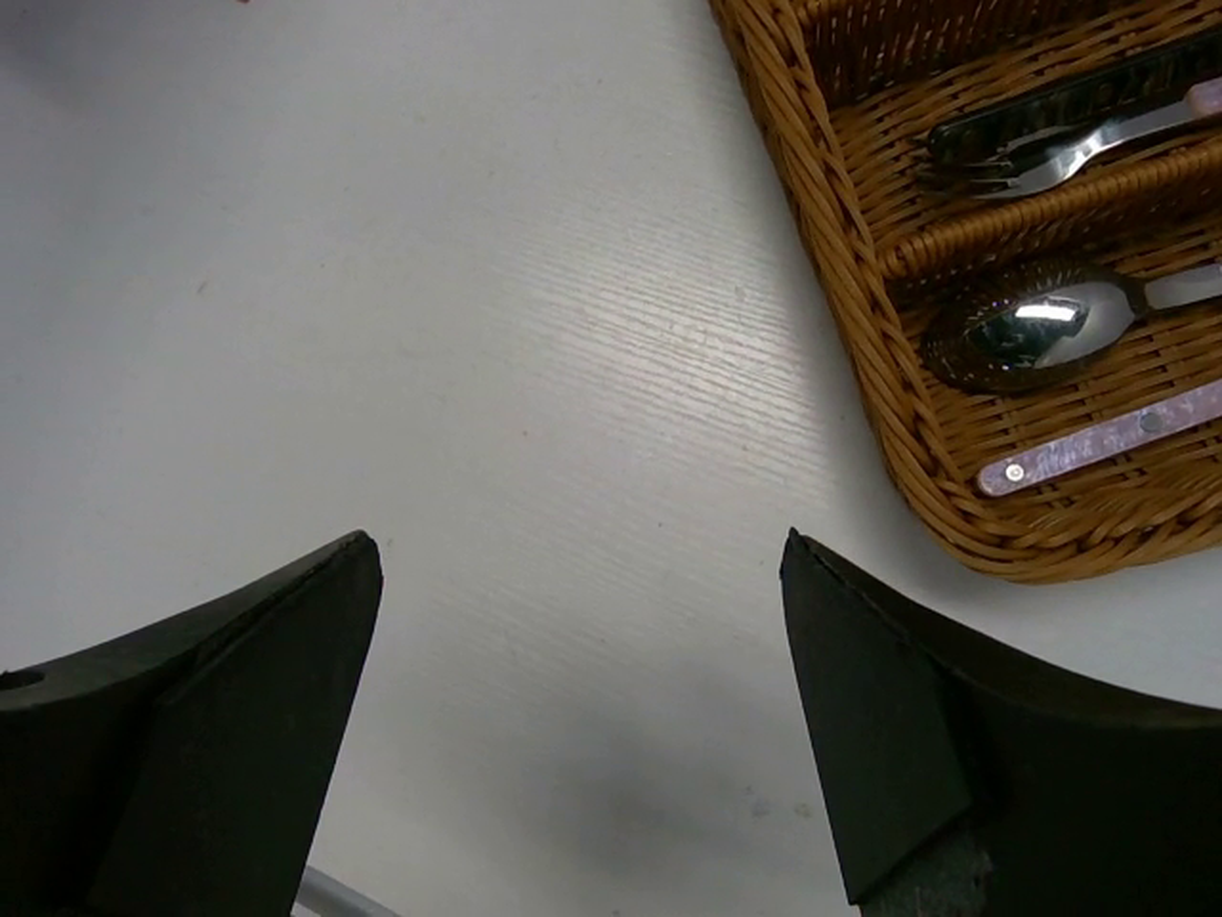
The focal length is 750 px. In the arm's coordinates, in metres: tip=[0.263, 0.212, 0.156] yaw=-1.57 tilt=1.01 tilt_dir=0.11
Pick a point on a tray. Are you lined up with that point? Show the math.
Tray: pixel (846, 77)
Spot straight below the gripper: (658, 555)
Gap right in the image ≈ 0.072 m
Gap up in the image ≈ 0.175 m
Image right, in the arm's axes = (cos(yaw), sin(yaw)) = (cos(-1.57), sin(-1.57)) = (0.001, -1.000)
Image up, in the arm's axes = (-sin(yaw), cos(yaw)) = (1.000, 0.001)
Move = gap right × image right + gap up × image up = 0.072 × (0.001, -1.000) + 0.175 × (1.000, 0.001) = (0.175, -0.072) m
New position = tip + move = (0.263, 0.212) + (0.175, -0.072) = (0.438, 0.140) m
Distance to move = √(0.175² + (-0.072)²) = 0.189 m
Lined up (within 0.02 m)? 0.189 ≥ 0.02, so no
